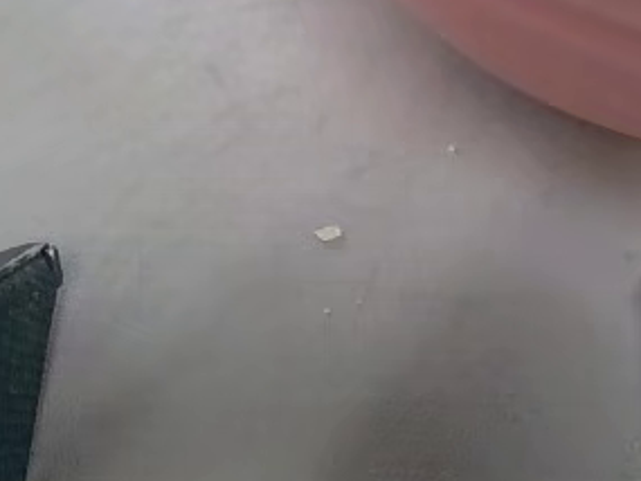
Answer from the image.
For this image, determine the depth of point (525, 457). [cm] 9.6 cm
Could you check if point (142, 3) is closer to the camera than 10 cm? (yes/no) no
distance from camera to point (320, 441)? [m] 0.096 m
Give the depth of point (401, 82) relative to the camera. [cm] 13.0 cm
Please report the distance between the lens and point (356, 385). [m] 0.100 m
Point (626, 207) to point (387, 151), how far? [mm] 32 mm
